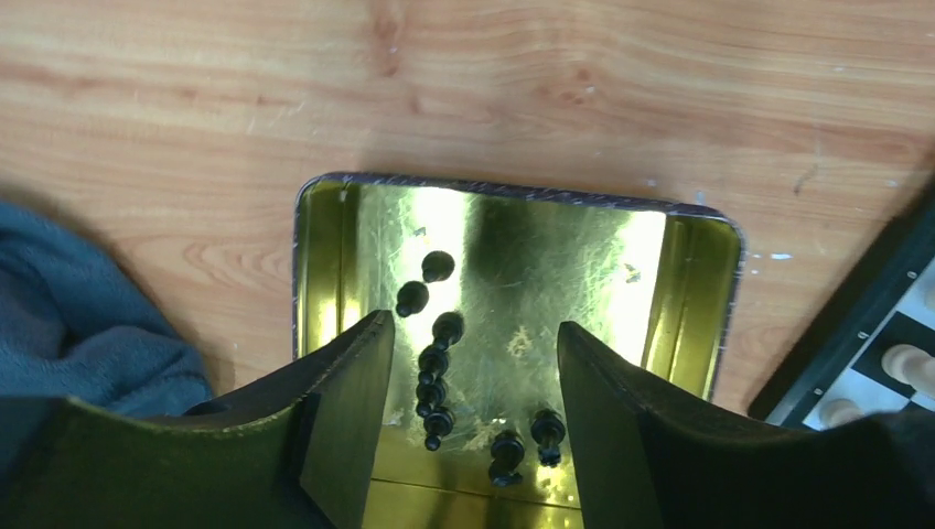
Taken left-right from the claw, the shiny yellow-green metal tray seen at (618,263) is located 6.7 cm right.
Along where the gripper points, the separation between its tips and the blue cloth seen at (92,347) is 3.0 cm.
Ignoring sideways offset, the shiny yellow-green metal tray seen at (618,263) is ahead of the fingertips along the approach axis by 6.6 cm.
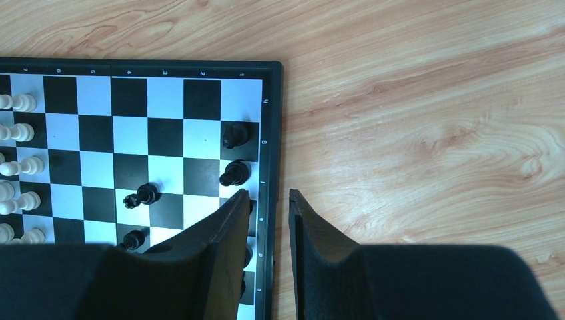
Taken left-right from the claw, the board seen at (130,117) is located 12.0 cm left.
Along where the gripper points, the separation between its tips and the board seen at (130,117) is 9.9 cm.
